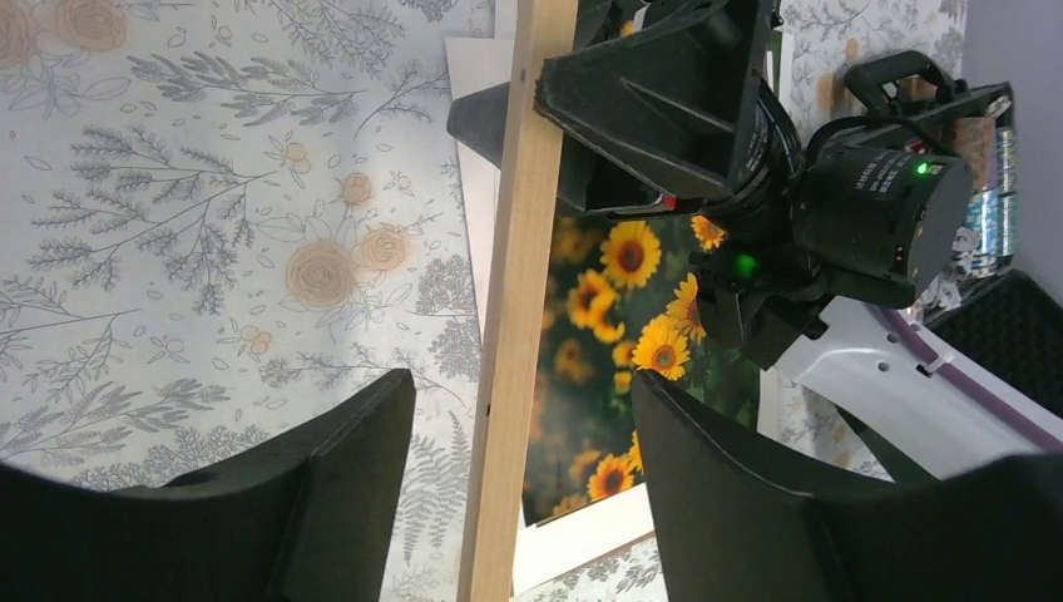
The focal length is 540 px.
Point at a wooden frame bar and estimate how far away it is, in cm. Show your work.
Position in the image: (522, 222)
Endpoints: (489, 298), (542, 303)
Apparent size = √((542 − 489)² + (303 − 298)²) = 53 px
True size ≈ 1.9 cm
Depth = focal length × true size / apparent size = 540 × 1.9 / 53 = 19.4 cm
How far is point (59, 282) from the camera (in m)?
0.264
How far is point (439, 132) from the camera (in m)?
0.344
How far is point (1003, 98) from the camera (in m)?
0.568
